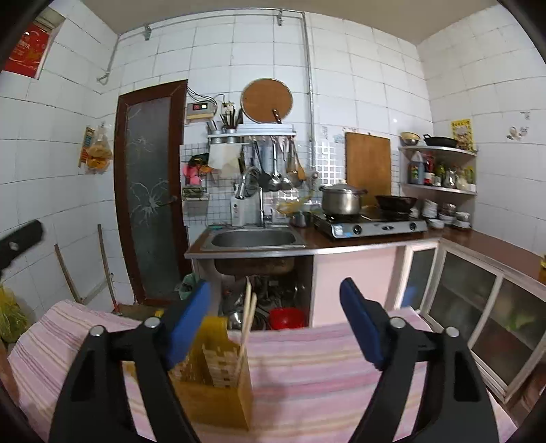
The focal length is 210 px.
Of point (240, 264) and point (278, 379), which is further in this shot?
point (240, 264)

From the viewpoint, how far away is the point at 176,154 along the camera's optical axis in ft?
4.431

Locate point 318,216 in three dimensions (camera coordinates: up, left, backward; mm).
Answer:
(45, -279, -1306)

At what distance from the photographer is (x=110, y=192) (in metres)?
1.337

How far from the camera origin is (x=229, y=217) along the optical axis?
1.472 m

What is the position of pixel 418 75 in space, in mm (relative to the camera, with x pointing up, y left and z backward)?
(1555, -1517, -1381)

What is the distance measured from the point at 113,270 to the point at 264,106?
1.887 meters

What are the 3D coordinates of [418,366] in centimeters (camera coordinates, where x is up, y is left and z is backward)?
(-26.9, -27.3, -25.4)

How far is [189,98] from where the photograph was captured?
1262mm

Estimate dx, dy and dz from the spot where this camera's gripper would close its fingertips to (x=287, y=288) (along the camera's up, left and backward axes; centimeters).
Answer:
(-40.7, -9.3, -126.9)

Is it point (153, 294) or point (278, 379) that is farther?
point (153, 294)

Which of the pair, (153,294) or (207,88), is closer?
(207,88)

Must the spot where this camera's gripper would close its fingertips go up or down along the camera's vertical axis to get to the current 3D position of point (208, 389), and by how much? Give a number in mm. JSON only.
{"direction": "down", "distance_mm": 141}

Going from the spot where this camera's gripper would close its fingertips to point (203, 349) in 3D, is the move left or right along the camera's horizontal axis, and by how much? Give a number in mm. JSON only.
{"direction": "left", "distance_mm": 97}

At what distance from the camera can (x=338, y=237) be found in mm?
1042

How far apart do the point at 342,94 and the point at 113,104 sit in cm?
191.1

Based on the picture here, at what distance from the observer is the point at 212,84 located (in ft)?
4.136

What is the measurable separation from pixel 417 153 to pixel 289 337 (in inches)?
67.60

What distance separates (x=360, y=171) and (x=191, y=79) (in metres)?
1.490

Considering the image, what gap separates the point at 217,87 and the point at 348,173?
1.176 m

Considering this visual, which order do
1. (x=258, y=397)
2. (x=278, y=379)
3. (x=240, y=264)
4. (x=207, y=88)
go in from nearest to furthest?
1. (x=258, y=397)
2. (x=278, y=379)
3. (x=240, y=264)
4. (x=207, y=88)

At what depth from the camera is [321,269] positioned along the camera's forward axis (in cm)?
102.9

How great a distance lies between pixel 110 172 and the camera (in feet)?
4.272

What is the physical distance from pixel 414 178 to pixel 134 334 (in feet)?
6.126

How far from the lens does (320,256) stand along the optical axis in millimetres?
1007

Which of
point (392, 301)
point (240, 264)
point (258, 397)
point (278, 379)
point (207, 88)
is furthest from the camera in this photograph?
point (207, 88)

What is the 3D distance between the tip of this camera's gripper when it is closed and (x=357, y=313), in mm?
57
